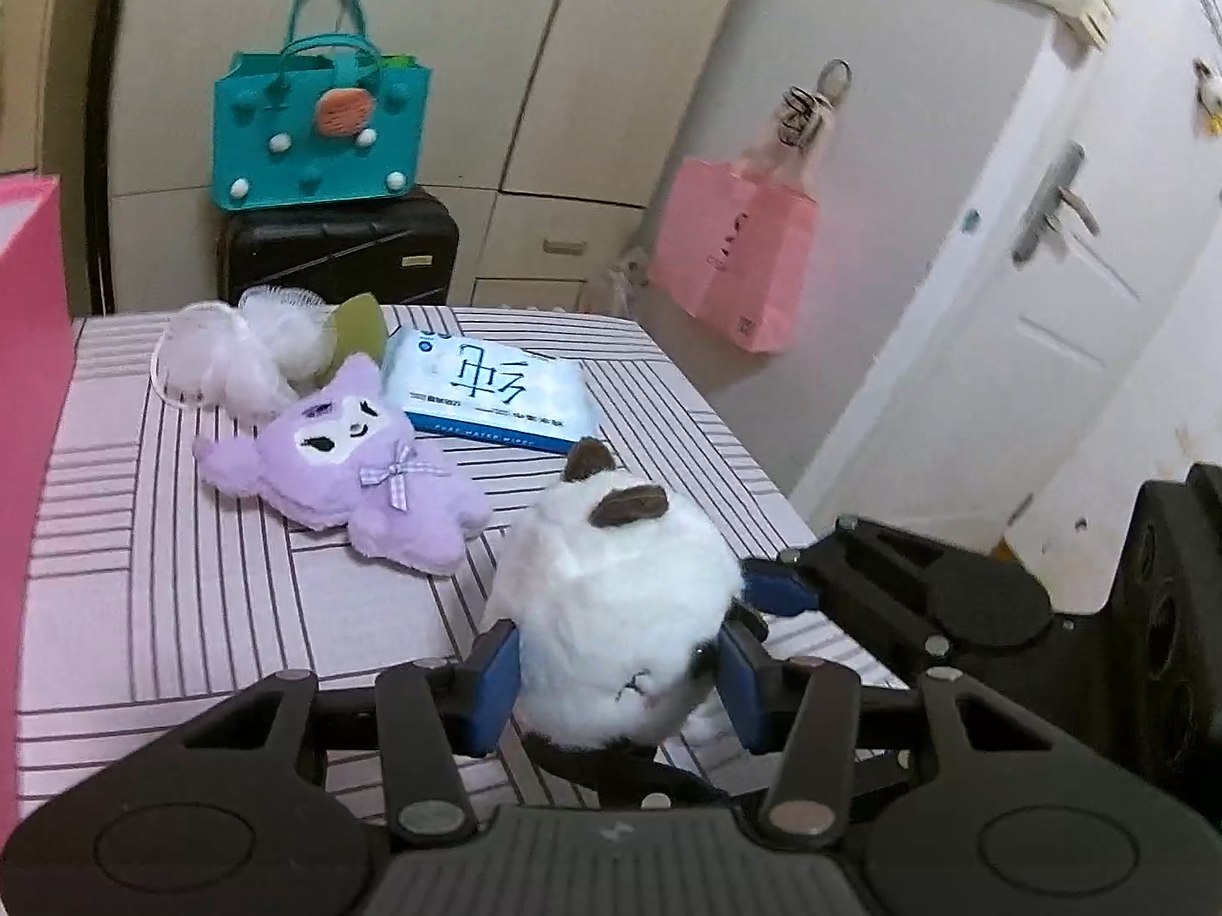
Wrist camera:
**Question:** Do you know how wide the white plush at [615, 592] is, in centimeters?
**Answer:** 6 cm

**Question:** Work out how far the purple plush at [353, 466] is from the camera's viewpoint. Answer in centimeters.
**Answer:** 24 cm

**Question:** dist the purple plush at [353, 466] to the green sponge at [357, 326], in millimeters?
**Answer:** 101 mm

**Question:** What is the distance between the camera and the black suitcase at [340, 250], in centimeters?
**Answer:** 77 cm

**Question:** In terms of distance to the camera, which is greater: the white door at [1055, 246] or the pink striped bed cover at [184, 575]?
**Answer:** the white door

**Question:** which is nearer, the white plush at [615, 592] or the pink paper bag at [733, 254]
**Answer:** the white plush

